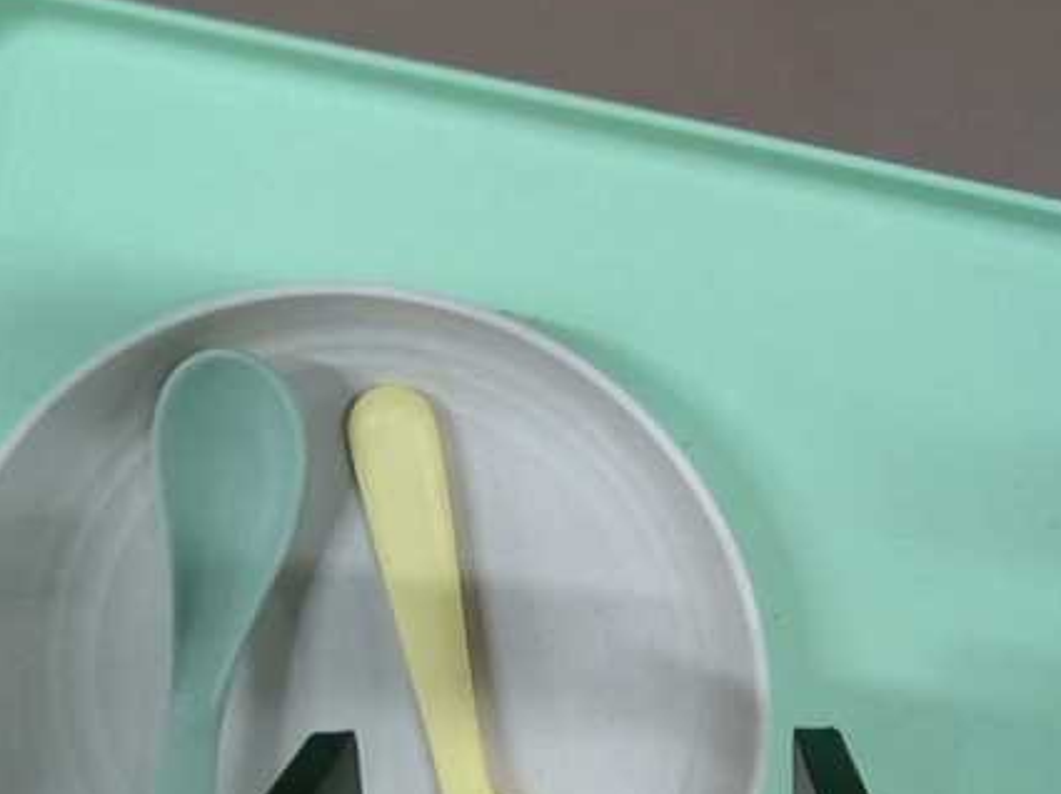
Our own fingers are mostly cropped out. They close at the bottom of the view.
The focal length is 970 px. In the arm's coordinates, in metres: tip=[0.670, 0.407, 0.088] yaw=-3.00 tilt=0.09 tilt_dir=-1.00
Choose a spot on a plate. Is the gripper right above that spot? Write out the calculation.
Plate: pixel (610, 632)
Spot straight below the gripper: (607, 634)
Error right in the image ≈ 0.000 m
Error up in the image ≈ 0.000 m
Image right, in the arm's axes = (cos(yaw), sin(yaw)) = (cos(-3.00), sin(-3.00)) = (-0.990, -0.141)
Image up, in the arm's axes = (-sin(yaw), cos(yaw)) = (0.141, -0.990)
Move = error right · image right + error up · image up = 0.000 · (-0.990, -0.141) + 0.000 · (0.141, -0.990) = (0.000, 0.000) m
Goal = tip + move = (0.670, 0.407) + (0.000, 0.000) = (0.670, 0.407) m
Length of the move = √(0.000² + 0.000²) = 0.000 m
Lined up (within 0.02 m)? 0.000 < 0.02, so yes
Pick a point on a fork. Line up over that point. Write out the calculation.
Fork: pixel (455, 685)
Spot straight below the gripper: (607, 634)
Error right in the image ≈ -0.038 m
Error up in the image ≈ -0.011 m
Image right, in the arm's axes = (cos(yaw), sin(yaw)) = (cos(-3.00), sin(-3.00)) = (-0.990, -0.141)
Image up, in the arm's axes = (-sin(yaw), cos(yaw)) = (0.141, -0.990)
Move = error right · image right + error up · image up = -0.038 · (-0.990, -0.141) + (-0.011) · (0.141, -0.990) = (0.036, 0.016) m
Goal = tip + move = (0.670, 0.407) + (0.036, 0.016) = (0.706, 0.423) m
Length of the move = √(0.036² + 0.016²) = 0.039 m
Lined up already (within 0.02 m)? 0.039 ≥ 0.02, so no
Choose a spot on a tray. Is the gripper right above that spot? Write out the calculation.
Tray: pixel (962, 463)
Spot straight below the gripper: (607, 634)
Error right in the image ≈ 0.091 m
Error up in the image ≈ 0.043 m
Image right, in the arm's axes = (cos(yaw), sin(yaw)) = (cos(-3.00), sin(-3.00)) = (-0.990, -0.141)
Image up, in the arm's axes = (-sin(yaw), cos(yaw)) = (0.141, -0.990)
Move = error right · image right + error up · image up = 0.091 · (-0.990, -0.141) + 0.043 · (0.141, -0.990) = (-0.084, -0.055) m
Goal = tip + move = (0.670, 0.407) + (-0.084, -0.055) = (0.586, 0.352) m
Length of the move = √((-0.084)² + (-0.055)²) = 0.100 m
Lined up (within 0.02 m)? 0.100 ≥ 0.02, so no
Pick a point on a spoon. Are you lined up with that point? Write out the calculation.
Spoon: pixel (215, 538)
Spot straight below the gripper: (607, 634)
Error right in the image ≈ -0.093 m
Error up in the image ≈ 0.028 m
Image right, in the arm's axes = (cos(yaw), sin(yaw)) = (cos(-3.00), sin(-3.00)) = (-0.990, -0.141)
Image up, in the arm's axes = (-sin(yaw), cos(yaw)) = (0.141, -0.990)
Move = error right · image right + error up · image up = -0.093 · (-0.990, -0.141) + 0.028 · (0.141, -0.990) = (0.096, -0.015) m
Goal = tip + move = (0.670, 0.407) + (0.096, -0.015) = (0.766, 0.392) m
Length of the move = √(0.096² + (-0.015)²) = 0.097 m
Lined up (within 0.02 m)? 0.097 ≥ 0.02, so no
